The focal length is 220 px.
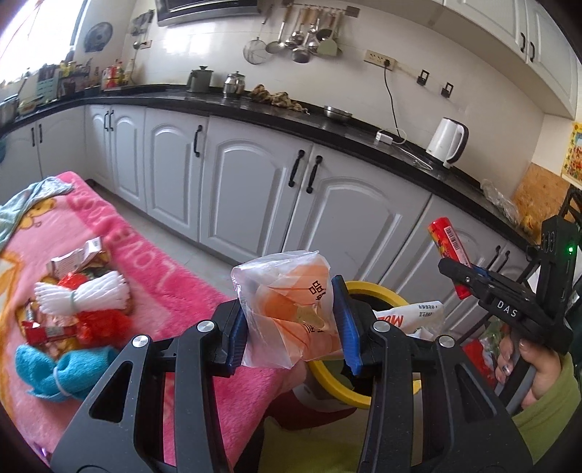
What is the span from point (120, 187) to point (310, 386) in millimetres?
1423

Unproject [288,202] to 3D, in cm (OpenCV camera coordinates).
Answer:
(-0.8, -9.9, 76.1)

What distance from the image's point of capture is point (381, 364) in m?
0.062

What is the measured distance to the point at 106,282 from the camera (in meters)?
0.173

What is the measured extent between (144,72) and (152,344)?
2121mm

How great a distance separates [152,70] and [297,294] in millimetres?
2040

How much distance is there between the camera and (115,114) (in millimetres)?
822

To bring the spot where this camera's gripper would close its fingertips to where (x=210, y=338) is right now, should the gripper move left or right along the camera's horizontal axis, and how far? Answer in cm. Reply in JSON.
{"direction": "left", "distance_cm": 3.0}

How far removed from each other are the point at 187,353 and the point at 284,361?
0.159ft

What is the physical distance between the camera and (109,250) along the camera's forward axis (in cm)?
28.1

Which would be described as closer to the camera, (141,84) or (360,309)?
(360,309)

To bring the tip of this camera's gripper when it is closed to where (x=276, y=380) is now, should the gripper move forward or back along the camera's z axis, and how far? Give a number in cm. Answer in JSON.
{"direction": "forward", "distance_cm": 9.0}

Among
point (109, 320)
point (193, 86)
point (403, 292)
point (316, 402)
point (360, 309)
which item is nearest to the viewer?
point (360, 309)

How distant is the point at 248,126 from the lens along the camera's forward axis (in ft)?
2.191

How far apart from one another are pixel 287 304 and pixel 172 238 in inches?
46.88

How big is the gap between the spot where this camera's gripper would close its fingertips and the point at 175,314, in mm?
204

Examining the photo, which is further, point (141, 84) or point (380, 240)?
point (141, 84)

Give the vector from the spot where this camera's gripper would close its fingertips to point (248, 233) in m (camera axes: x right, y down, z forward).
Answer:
(-0.169, -0.030, 0.757)

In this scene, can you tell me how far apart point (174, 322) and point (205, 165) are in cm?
69.3

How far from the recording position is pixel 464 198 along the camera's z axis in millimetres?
523

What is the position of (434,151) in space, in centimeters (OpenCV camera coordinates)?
(65.3, -36.6, 82.4)

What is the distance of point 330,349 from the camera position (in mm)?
102

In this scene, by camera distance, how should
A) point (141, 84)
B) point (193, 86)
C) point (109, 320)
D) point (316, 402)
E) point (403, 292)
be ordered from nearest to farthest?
point (109, 320)
point (316, 402)
point (403, 292)
point (193, 86)
point (141, 84)

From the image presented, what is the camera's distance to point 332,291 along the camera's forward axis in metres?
0.105

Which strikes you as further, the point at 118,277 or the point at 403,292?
the point at 403,292

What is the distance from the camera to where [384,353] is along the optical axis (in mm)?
62

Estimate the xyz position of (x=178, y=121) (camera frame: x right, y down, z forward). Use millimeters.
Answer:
(-449, -441, 735)
